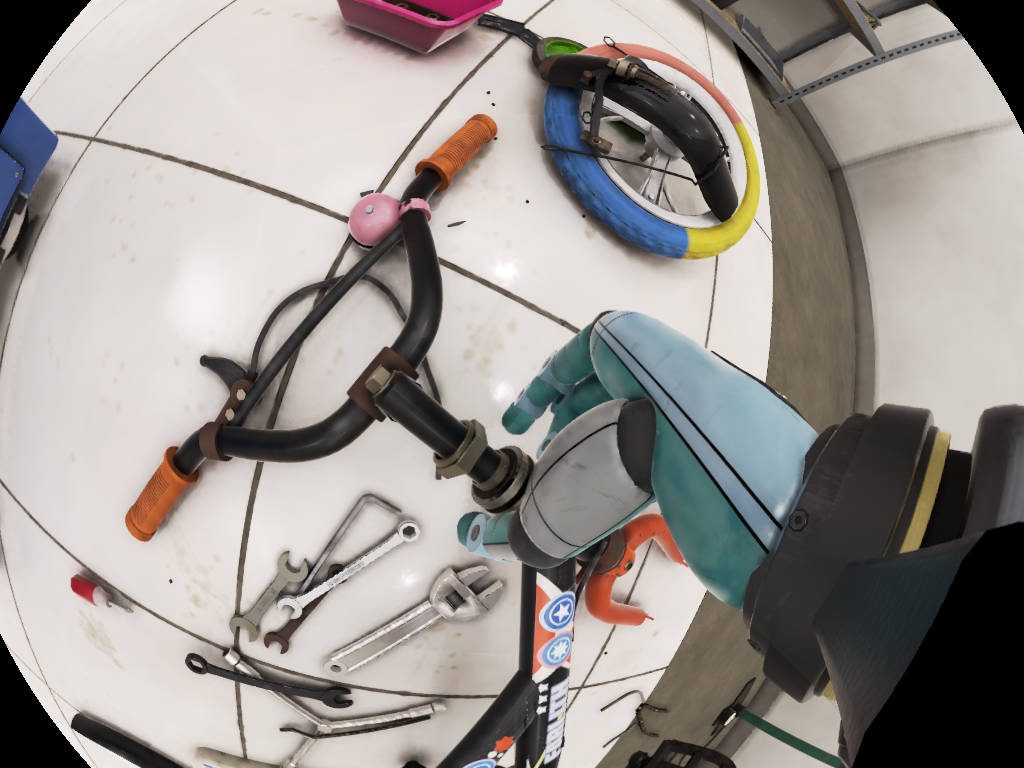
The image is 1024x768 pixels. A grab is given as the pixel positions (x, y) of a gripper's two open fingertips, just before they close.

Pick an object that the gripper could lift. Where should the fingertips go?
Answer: [[384, 611], [419, 637]]

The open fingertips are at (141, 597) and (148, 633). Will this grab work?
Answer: No

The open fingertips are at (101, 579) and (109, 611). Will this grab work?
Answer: Yes

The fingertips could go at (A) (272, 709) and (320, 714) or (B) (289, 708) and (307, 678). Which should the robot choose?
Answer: B

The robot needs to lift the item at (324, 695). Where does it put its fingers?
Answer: [[281, 707], [329, 710]]

